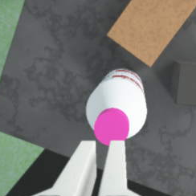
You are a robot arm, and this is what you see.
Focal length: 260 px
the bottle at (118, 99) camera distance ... 25 cm
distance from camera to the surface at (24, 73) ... 42 cm
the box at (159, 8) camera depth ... 33 cm
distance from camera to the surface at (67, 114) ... 42 cm
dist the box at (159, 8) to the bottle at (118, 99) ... 16 cm
